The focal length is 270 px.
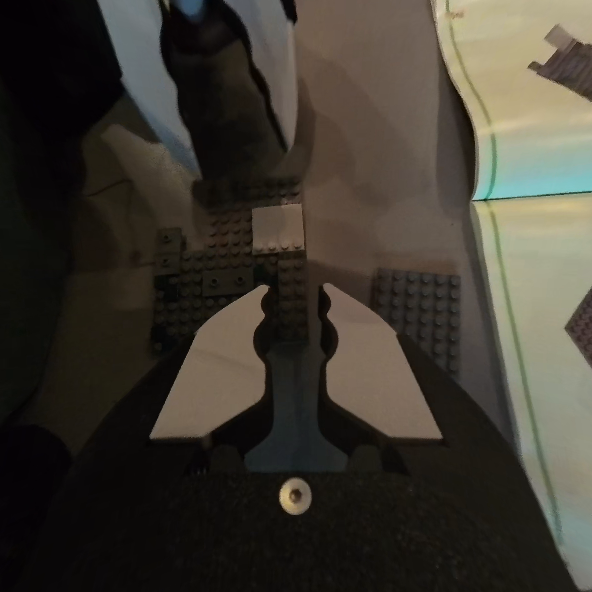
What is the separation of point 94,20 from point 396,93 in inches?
7.10

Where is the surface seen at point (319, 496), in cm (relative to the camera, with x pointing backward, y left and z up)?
(-4.8, -0.4, -3.7)

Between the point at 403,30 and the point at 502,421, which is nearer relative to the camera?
the point at 502,421

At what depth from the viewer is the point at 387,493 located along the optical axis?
4.8cm

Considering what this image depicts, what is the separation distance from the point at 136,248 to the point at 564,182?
0.885ft

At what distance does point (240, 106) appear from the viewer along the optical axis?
0.211 metres

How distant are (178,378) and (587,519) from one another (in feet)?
0.641

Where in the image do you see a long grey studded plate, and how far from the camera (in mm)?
[291, 297], 162 mm

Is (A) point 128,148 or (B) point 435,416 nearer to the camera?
(B) point 435,416

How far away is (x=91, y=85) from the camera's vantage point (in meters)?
0.211

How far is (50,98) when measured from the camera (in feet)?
0.674

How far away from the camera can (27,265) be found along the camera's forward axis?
6.59 inches

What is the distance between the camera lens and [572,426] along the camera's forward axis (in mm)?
134

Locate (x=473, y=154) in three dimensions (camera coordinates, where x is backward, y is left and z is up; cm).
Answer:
(-18.3, -11.7, 9.2)

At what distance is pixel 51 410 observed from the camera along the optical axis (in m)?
0.163

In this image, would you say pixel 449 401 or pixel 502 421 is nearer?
pixel 449 401

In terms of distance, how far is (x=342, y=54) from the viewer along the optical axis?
0.215 meters

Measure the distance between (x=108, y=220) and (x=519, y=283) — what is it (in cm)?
26.7
